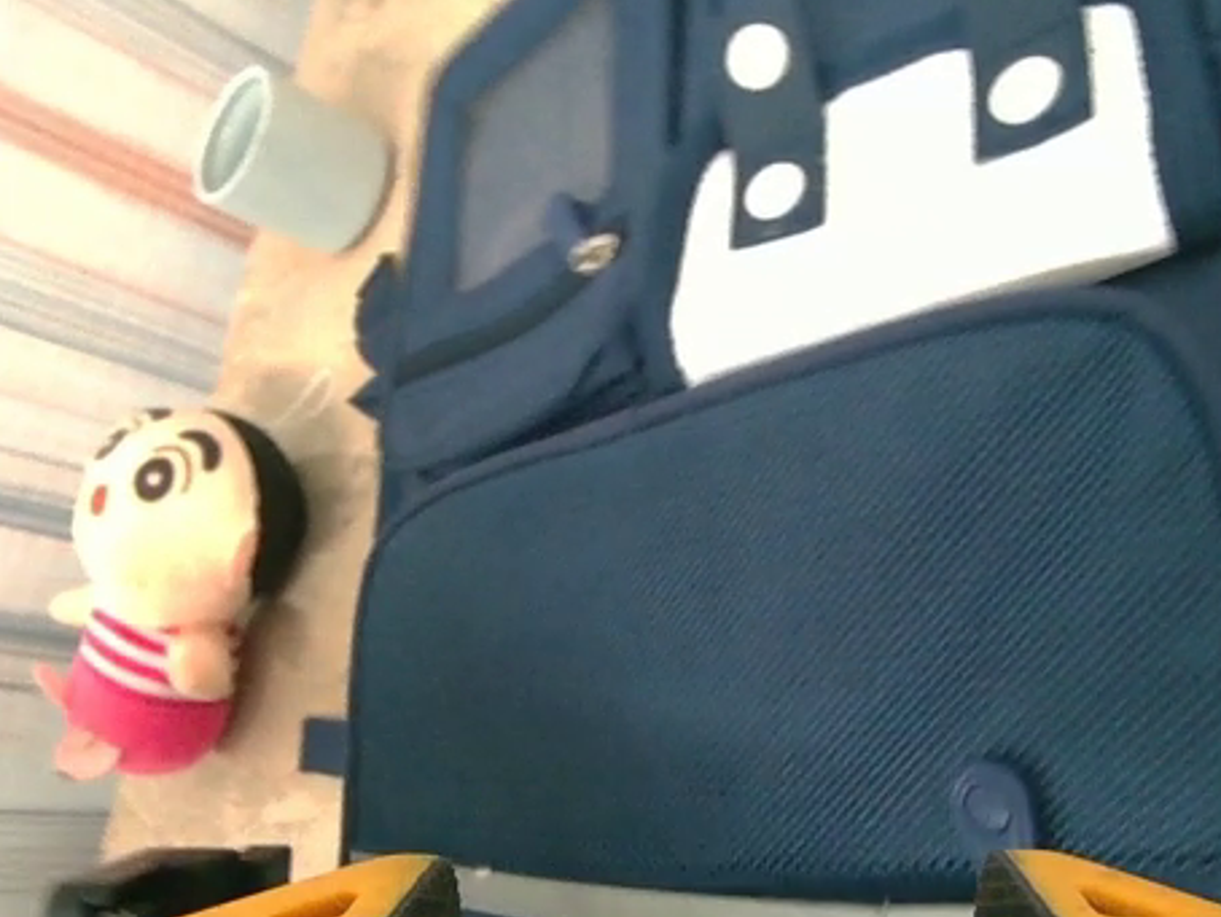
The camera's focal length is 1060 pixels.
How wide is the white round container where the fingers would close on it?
Approximately 0.071 metres.
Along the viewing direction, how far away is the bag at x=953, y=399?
Maybe 0.184 metres.
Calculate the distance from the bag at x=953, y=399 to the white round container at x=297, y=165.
It comes to 0.451 metres.
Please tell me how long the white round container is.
Around 0.102 metres long.
